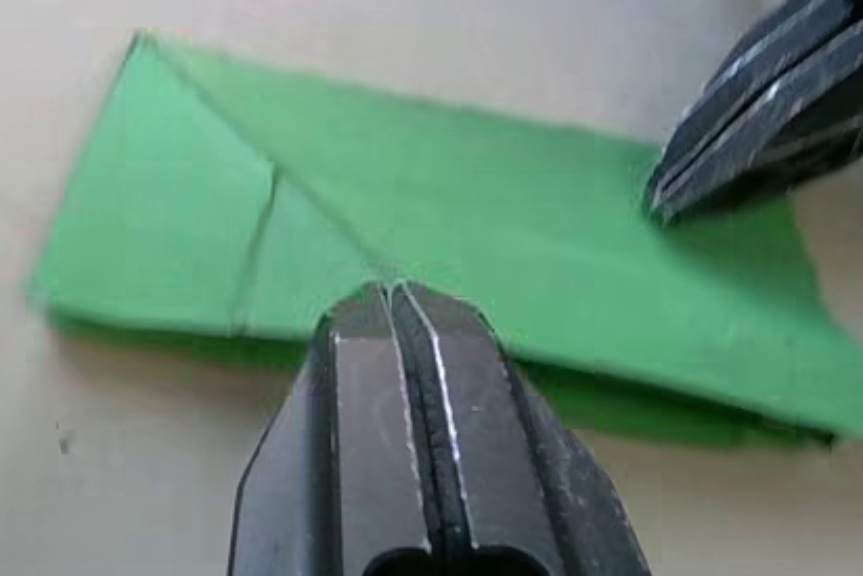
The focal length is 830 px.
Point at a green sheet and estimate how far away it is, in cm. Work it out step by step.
Location: (239, 193)
Edges: (75, 172), (841, 329)
Apparent span = √((841 - 75)² + (329 - 172)²) = 782 px
Actual span ≈ 14.7 cm
Distance from the camera = focal length · actual span / apparent span = 830 · 14.7 / 782 = 15.6 cm
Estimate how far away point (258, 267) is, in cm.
13.2
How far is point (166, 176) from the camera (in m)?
0.144
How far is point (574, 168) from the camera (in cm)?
16.4
